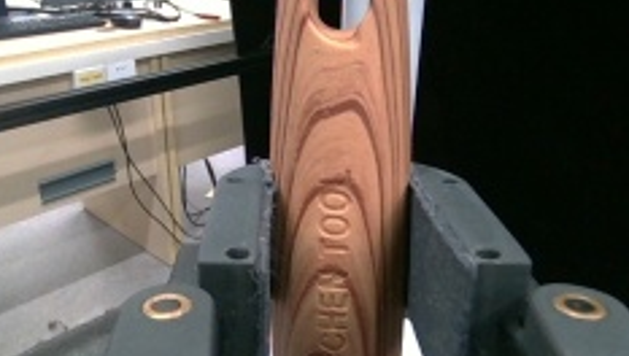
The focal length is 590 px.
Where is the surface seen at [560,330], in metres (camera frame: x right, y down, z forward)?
(0.027, 0.017, 0.067)

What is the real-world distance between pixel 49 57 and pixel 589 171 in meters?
1.136

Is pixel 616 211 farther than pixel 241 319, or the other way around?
pixel 616 211

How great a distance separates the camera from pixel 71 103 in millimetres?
1060

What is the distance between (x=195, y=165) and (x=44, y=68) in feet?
2.359

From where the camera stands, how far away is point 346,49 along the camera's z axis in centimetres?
9.4

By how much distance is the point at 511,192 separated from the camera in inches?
44.13

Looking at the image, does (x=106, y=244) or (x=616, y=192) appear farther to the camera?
(x=106, y=244)

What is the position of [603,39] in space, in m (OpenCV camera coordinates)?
(0.444, -0.215, 0.934)

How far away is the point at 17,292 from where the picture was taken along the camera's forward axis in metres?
1.618

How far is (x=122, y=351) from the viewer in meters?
0.061

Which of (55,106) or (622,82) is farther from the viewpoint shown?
(55,106)

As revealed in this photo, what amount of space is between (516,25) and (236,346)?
1.052 meters

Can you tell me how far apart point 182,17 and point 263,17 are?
381mm

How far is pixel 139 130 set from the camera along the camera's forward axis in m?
1.563

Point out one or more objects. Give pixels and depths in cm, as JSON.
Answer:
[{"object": "wooden handle", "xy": [341, 168], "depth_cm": 9.7}]

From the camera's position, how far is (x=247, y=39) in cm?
141.6

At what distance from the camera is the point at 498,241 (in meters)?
0.083
